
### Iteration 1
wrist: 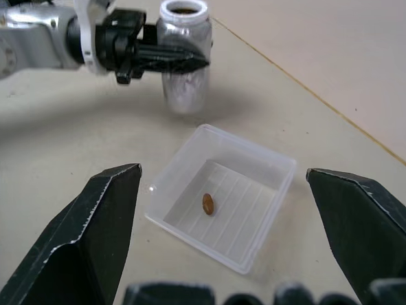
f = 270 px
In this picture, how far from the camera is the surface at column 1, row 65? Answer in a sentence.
I'd say 0.254 metres.
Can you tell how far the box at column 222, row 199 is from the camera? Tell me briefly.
Approximately 0.271 metres.
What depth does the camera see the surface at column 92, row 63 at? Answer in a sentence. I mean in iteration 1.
It's about 0.253 metres away.
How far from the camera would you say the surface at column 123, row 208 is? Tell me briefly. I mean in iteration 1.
Looks like 0.083 metres.

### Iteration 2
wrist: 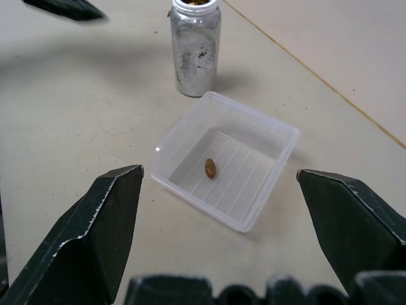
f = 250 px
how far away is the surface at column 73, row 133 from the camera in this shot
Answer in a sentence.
The camera is 0.286 metres from the surface at column 73, row 133.
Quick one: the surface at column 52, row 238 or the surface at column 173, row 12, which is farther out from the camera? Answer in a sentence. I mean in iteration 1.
That's the surface at column 173, row 12.
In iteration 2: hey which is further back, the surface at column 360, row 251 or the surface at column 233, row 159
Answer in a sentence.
The more distant is the surface at column 233, row 159.
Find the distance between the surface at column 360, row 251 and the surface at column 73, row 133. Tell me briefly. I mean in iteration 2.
Close to 0.292 metres.
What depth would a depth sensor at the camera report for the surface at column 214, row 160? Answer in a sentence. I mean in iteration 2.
The camera is 0.272 metres from the surface at column 214, row 160.
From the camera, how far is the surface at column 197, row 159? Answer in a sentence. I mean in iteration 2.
It's 0.274 metres away.
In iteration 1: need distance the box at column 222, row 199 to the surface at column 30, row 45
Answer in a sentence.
That's roughly 0.234 metres.
